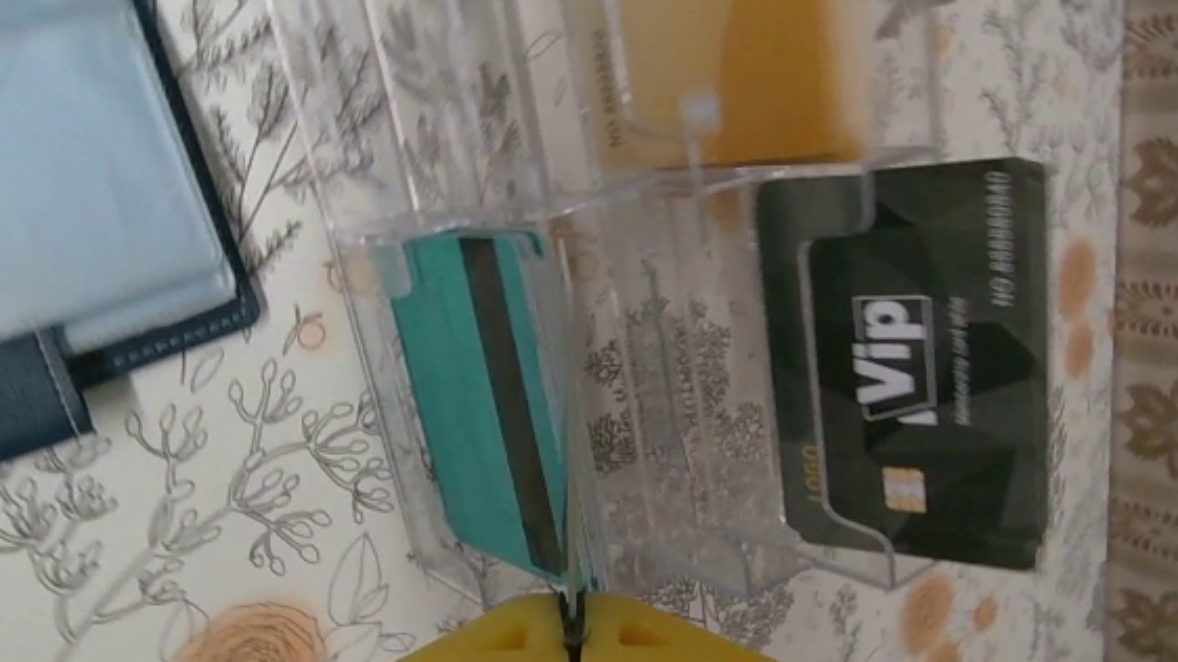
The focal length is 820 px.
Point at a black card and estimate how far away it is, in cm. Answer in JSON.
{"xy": [929, 300], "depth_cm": 16.8}
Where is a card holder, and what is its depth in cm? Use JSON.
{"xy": [63, 254], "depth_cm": 16.0}
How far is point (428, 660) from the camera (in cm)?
7.5
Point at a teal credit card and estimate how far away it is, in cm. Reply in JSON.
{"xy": [468, 332], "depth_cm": 18.8}
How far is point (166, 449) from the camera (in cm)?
19.0
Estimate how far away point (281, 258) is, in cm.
19.7
